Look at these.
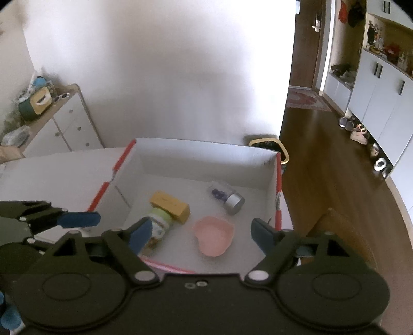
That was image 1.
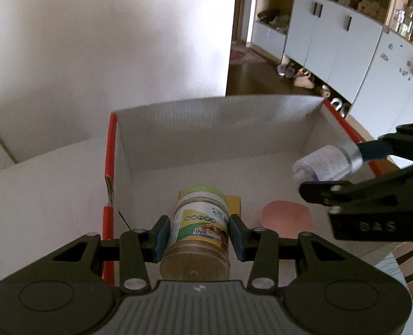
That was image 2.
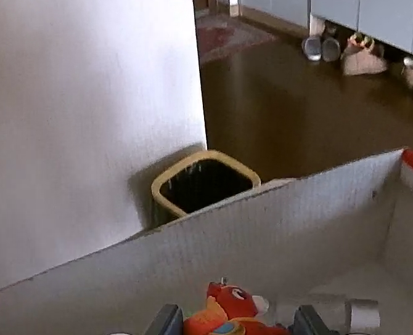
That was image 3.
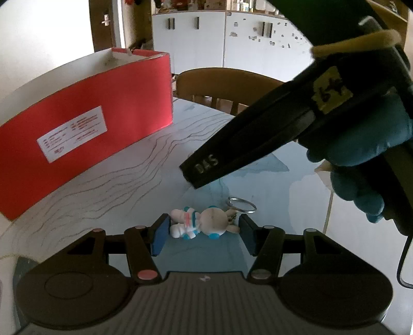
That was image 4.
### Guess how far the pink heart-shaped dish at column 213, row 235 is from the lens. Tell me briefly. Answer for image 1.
Estimated at 0.308 m.

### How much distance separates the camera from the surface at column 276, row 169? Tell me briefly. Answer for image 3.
Its depth is about 1.629 m.

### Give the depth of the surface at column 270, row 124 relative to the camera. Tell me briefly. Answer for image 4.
Roughly 0.070 m from the viewpoint.

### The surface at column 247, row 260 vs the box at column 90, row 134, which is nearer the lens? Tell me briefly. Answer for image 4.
Should be the surface at column 247, row 260.

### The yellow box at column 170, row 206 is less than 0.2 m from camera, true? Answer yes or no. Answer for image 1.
No

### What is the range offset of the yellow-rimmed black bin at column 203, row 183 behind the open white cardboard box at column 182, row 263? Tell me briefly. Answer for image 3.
Looks like 0.964 m.

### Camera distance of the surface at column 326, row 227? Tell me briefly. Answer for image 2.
I'd say 0.252 m.

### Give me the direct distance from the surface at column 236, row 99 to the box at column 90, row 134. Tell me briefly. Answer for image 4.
0.331 m

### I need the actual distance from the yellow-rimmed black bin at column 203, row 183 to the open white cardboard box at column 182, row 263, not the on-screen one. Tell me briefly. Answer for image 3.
Close to 0.964 m.

